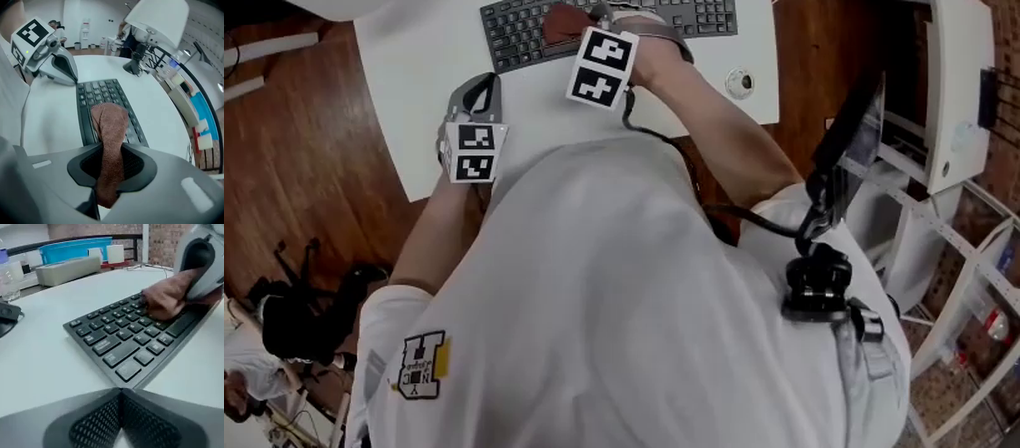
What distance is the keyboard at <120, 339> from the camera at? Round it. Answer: 6 inches
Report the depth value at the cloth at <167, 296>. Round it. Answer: 7 inches
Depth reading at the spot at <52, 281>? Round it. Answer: 16 inches
